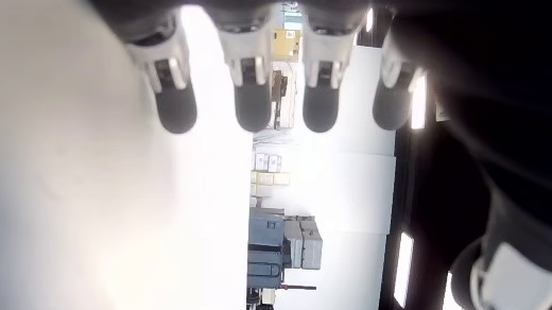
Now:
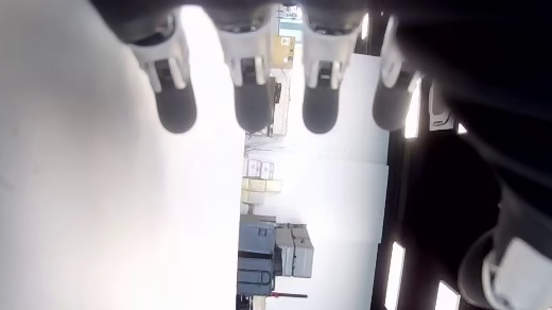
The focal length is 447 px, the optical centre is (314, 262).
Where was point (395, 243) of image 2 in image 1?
[403, 235]
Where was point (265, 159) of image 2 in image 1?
[273, 152]
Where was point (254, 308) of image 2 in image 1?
[263, 300]
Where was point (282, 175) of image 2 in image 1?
[290, 168]
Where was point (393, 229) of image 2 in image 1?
[401, 221]
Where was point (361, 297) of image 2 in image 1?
[370, 289]
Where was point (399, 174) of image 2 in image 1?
[407, 166]
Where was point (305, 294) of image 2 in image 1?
[314, 286]
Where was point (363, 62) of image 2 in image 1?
[367, 56]
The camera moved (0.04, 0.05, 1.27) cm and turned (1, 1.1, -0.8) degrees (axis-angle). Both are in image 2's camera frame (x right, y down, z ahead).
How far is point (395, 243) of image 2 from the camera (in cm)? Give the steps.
Match in image 1: (403, 235)
Lens distortion: small
Without the rotation = (403, 235) rotated by (-1, -1.1, 0.8) degrees = (394, 244)
Parallax in x = 394 - 395 = -1 px, too small to triangulate
Depth by eye ≈ 406.9 cm
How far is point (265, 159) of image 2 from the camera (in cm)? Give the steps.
Match in image 1: (273, 152)
Lens distortion: small
Without the rotation = (273, 152) rotated by (-1, -1.1, 0.8) degrees = (266, 159)
Parallax in x = 266 - 265 = 1 px, too small to triangulate
Depth by eye ≈ 377.4 cm
